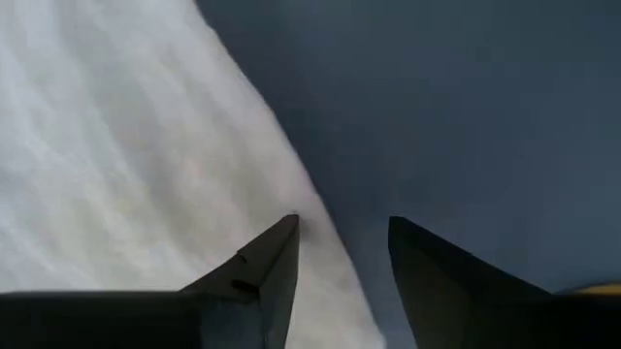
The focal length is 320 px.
Prompt: Depth reading at the white cloth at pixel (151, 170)? Round it.
Response: 4 in from the camera.

Prompt: Can you confirm the jaws are lined up with the white cloth to within 2 in? Yes or no?
Response: No.

